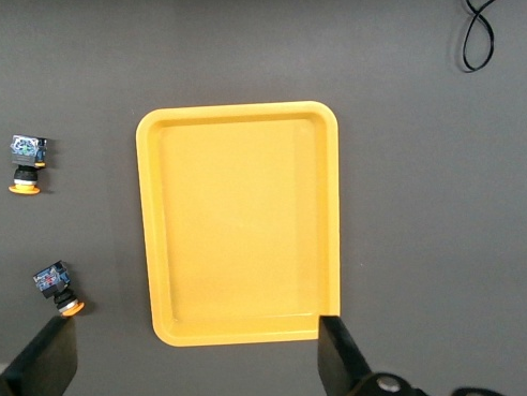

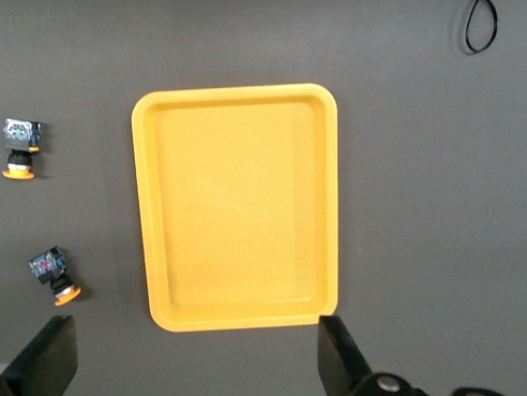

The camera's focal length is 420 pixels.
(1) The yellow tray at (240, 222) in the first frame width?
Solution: around 10.4 inches
